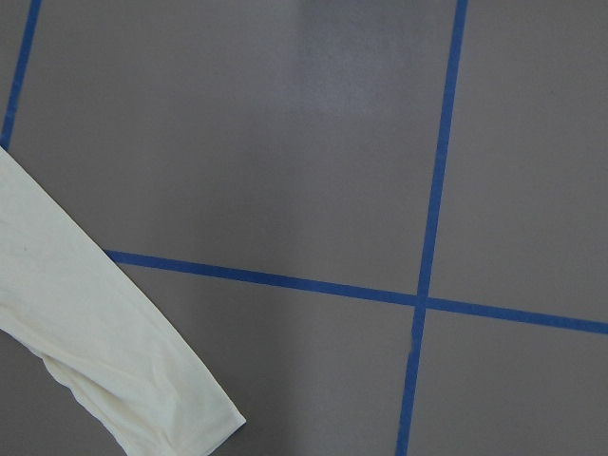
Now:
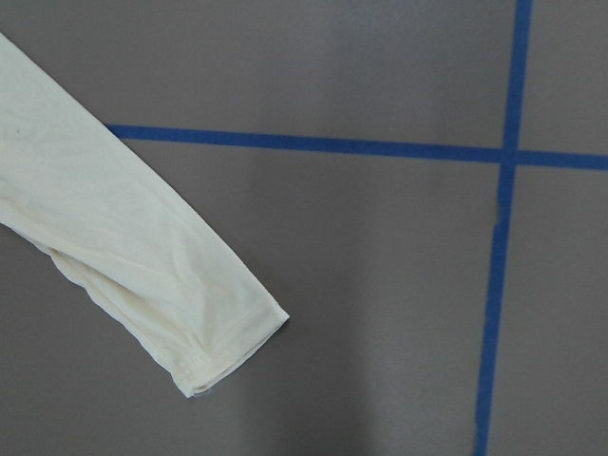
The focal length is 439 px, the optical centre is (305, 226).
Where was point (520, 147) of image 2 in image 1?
[430, 295]
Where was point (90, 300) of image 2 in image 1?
[74, 399]
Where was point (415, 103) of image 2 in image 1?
[353, 256]
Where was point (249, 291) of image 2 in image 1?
[214, 398]
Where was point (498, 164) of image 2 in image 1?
[412, 307]
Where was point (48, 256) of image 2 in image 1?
[41, 359]
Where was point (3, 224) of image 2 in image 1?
[0, 327]
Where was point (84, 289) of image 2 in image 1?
[69, 389]
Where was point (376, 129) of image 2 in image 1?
[323, 273]
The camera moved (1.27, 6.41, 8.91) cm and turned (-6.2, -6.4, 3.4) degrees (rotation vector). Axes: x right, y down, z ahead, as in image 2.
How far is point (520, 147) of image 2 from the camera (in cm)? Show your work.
Match in image 1: (430, 295)
Lens distortion: small
Without the rotation = (430, 295) rotated by (6.2, 6.4, -3.4) degrees = (486, 239)
Shift in y = 239 - 147 = 92 px
Pixels from centre = 239 - 226 = 13 px
Depth = (focal length × move down - pixels from centre × move ahead) / shift = (439 × 6.41 - 13 × 8.91) / 92 = (2813.99 - 115.83) / 92 = 2698.16 / 92 = 29.3 cm
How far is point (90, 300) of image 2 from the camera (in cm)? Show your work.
Match in image 1: (74, 399)
Lens distortion: small
Without the rotation = (74, 399) rotated by (6.2, 6.4, -3.4) degrees = (148, 350)
Shift in x = 148 - 90 = 58 px
Pixels from centre = 148 - 305 = -157 px
Depth = (focal length × move right - pixels from centre × move ahead) / shift = (439 × 1.27 - (-157) × 8.91) / 58 = (557.53 - (-1398.87)) / 58 = 1956.4 / 58 = 33.7 cm
